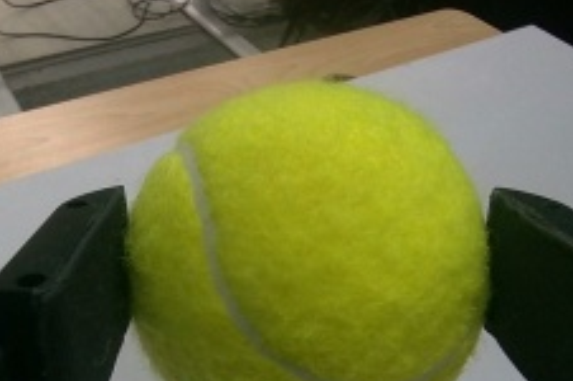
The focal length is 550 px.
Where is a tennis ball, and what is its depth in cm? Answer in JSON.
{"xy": [305, 237], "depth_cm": 8.8}
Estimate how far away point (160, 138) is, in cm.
38.4
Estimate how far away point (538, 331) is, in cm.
9.3
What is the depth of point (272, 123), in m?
0.10
